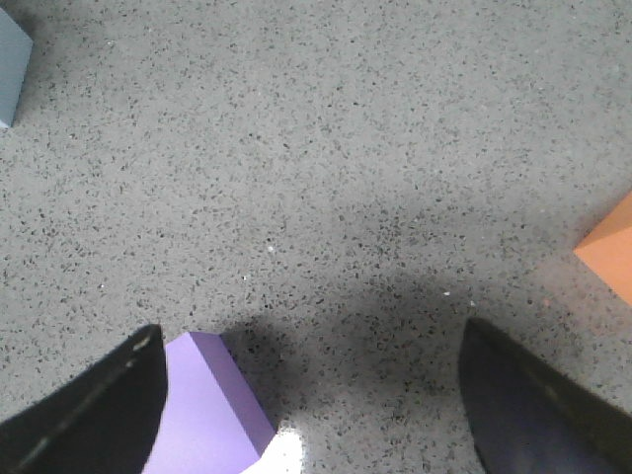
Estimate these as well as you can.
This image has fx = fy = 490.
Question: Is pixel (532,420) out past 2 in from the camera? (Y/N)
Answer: Y

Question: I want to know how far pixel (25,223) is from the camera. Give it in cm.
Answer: 28 cm

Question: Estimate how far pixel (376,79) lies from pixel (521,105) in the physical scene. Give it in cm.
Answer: 9 cm

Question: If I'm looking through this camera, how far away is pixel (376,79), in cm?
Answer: 30 cm

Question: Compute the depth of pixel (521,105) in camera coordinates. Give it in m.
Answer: 0.29 m

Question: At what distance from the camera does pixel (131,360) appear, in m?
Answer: 0.09 m

